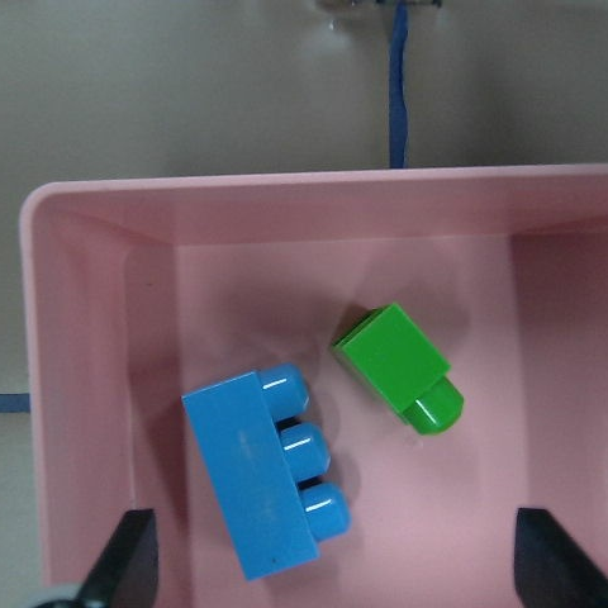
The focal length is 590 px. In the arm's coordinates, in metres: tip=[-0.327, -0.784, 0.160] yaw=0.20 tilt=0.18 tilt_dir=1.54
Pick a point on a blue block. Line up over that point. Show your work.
Blue block: at (267, 475)
Where the gripper would land: (312, 440)
Offset right in the image ≈ -0.022 m
Offset up in the image ≈ -0.015 m
Image right, in the arm's axes = (cos(yaw), sin(yaw)) = (cos(0.20), sin(0.20)) = (0.980, 0.199)
Image up, in the arm's axes = (-sin(yaw), cos(yaw)) = (-0.199, 0.980)
Move = offset right × image right + offset up × image up = -0.022 × (0.980, 0.199) + (-0.015) × (-0.199, 0.980) = (-0.019, -0.019) m
Goal = tip + move = (-0.327, -0.784) + (-0.019, -0.019) = (-0.346, -0.803) m
Length of the move = √((-0.019)² + (-0.019)²) = 0.027 m
Lined up before moving (within 0.02 m)? 0.027 ≥ 0.02, so no
